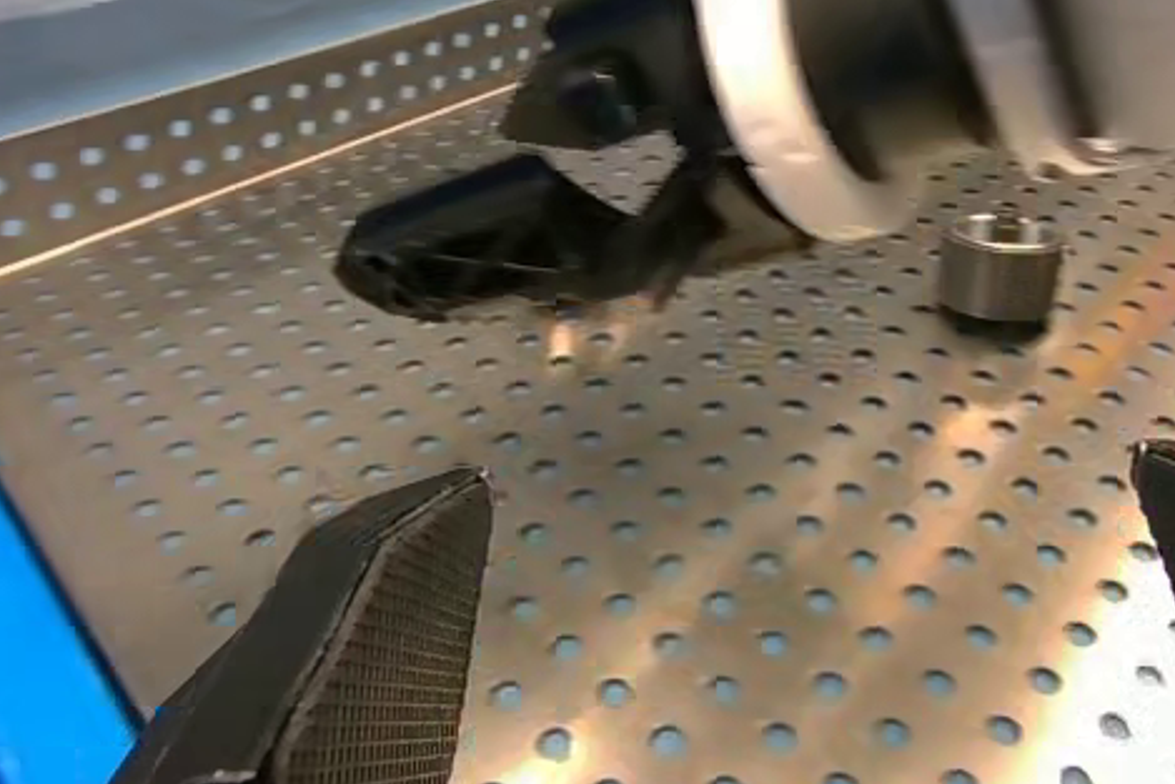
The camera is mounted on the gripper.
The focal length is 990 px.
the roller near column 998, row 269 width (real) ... 3 cm
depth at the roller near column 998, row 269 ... 29 cm
